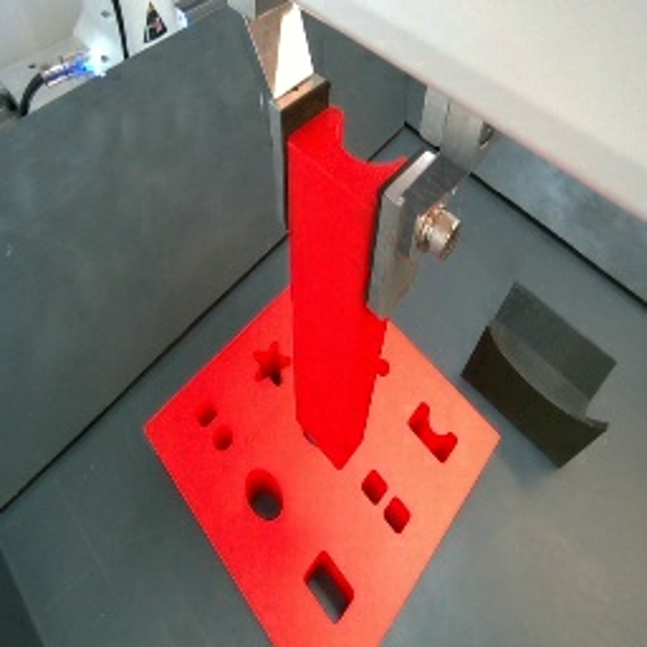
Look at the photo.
Q1. Estimate how far from the lens the flat red board located at x=218, y=418 is. No need to be exact. Answer "null" if you can't see it.
A1. around 349 millimetres

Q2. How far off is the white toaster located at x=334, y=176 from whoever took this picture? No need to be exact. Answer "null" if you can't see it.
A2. null

Q3. Tell me the distance from the viewpoint to pixel x=279, y=557. No need to be exact.
A3. around 302 millimetres

